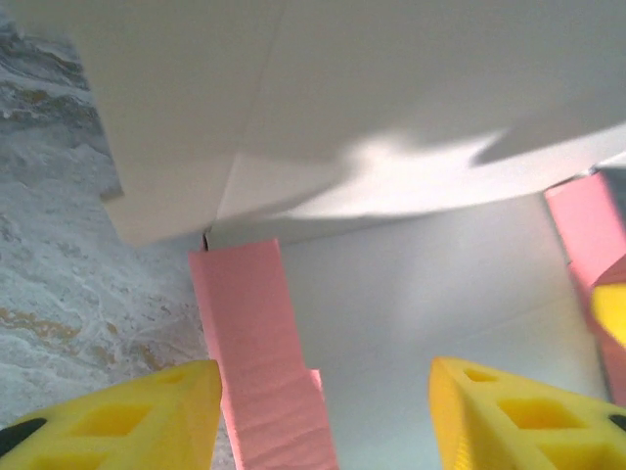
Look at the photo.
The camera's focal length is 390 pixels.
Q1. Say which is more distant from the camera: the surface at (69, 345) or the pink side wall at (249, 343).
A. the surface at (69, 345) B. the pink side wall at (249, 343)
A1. A. the surface at (69, 345)

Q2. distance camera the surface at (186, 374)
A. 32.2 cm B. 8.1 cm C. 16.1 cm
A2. B. 8.1 cm

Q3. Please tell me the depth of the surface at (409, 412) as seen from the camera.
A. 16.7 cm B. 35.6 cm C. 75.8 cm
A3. A. 16.7 cm

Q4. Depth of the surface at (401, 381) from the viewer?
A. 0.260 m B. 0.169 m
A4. B. 0.169 m

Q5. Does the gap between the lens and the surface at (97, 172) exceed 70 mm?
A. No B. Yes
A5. B. Yes

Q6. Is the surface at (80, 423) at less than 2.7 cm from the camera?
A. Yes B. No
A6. B. No

